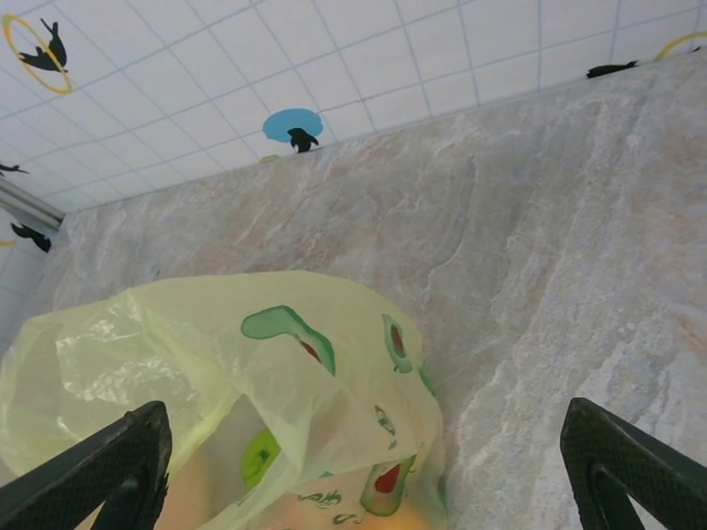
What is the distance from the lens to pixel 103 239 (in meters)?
0.722

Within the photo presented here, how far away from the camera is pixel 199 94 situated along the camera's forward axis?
1.829 ft

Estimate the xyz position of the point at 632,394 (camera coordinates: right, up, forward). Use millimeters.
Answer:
(208, -98, 324)

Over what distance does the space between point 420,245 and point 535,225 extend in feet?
0.378

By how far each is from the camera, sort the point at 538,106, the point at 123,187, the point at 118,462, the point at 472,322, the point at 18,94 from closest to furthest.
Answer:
the point at 118,462 → the point at 472,322 → the point at 538,106 → the point at 18,94 → the point at 123,187

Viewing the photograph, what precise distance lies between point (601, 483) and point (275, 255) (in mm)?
484

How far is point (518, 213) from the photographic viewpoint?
16.94 inches

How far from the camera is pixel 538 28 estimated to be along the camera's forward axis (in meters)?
0.444

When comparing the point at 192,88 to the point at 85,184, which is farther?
the point at 85,184

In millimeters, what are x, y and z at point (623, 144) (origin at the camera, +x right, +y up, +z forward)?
(259, 119, 417)

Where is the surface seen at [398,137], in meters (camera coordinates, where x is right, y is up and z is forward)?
(0.051, 0.162, 0.547)

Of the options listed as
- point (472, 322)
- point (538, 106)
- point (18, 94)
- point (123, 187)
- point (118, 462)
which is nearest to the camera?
point (118, 462)

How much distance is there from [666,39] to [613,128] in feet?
0.389

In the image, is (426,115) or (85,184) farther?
(85,184)

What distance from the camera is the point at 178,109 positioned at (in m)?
0.584

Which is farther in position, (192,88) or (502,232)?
(192,88)

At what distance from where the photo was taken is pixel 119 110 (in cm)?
59.2

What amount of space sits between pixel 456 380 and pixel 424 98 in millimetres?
346

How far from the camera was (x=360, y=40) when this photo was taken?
0.473 m

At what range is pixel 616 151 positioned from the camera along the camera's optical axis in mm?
417

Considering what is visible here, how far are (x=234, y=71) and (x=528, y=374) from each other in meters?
0.468

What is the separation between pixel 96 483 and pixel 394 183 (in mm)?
472

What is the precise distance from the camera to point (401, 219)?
48.7 cm
